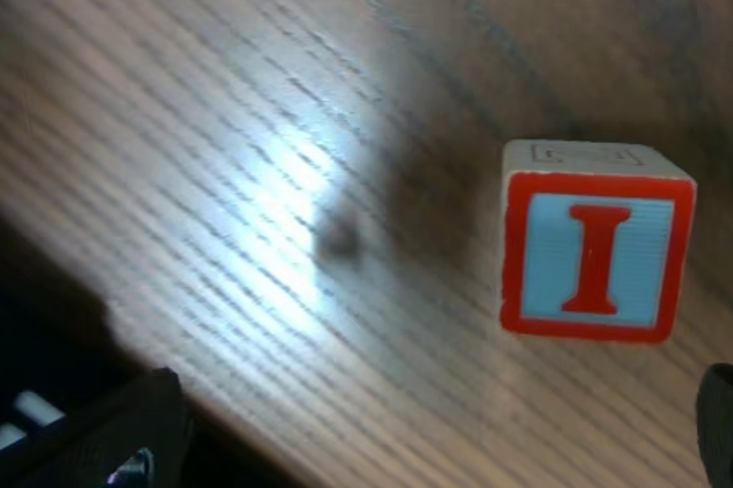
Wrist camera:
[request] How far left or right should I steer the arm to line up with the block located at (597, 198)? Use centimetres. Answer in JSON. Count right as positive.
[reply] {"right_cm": 2.6}
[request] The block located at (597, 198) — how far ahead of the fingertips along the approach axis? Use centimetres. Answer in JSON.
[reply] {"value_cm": 0.5}
